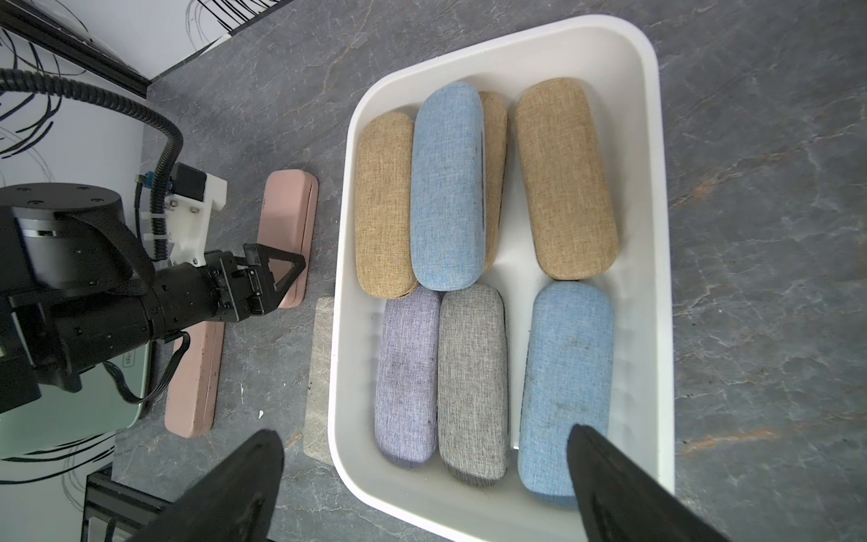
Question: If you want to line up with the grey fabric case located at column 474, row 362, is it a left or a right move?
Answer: Right.

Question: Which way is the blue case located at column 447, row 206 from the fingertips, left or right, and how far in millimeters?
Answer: Right 15 mm.

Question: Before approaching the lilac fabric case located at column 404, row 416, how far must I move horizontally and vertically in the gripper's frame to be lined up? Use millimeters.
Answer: Left 20 mm and down 143 mm.

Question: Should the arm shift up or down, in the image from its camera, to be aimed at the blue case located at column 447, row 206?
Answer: Up.

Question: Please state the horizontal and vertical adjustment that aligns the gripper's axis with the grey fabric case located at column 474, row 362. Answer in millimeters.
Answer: Right 39 mm and down 88 mm.

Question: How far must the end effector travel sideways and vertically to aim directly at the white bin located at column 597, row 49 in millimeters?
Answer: Right 127 mm and up 124 mm.

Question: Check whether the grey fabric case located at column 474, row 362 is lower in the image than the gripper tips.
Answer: No.

